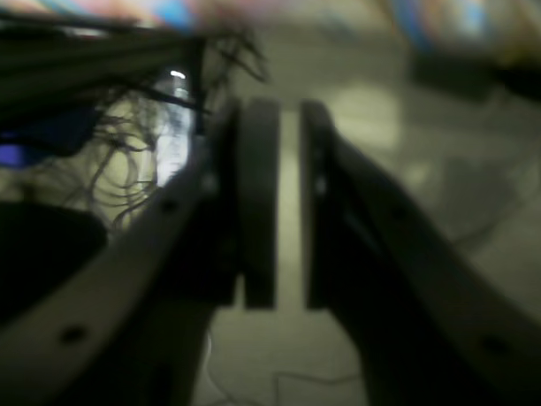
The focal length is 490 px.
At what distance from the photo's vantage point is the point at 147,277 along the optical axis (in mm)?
70

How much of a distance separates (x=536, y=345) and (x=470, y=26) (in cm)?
13.5

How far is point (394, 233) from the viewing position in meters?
0.076

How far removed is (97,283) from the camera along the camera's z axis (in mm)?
69

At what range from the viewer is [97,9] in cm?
18.0

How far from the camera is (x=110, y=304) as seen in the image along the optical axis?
65 mm

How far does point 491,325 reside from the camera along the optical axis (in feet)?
0.196

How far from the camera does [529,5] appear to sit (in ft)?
0.509

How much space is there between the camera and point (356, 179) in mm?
90

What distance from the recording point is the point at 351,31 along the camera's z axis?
0.557ft

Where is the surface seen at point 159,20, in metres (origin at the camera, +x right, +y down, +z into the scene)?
(-0.042, -0.068, 0.178)

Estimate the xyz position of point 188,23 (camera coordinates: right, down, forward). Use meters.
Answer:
(-0.030, -0.067, 0.176)

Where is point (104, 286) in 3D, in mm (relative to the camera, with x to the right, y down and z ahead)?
(-23, 11, 69)
